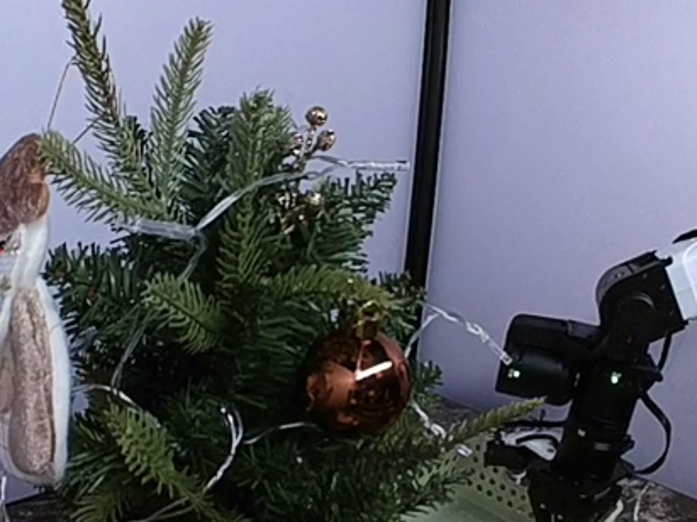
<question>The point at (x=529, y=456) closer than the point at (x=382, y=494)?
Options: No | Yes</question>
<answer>No</answer>
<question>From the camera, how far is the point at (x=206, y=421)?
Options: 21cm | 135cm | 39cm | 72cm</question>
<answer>21cm</answer>
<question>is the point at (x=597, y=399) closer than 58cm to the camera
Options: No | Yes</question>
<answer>Yes</answer>
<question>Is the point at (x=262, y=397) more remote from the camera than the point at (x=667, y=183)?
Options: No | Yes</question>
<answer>No</answer>
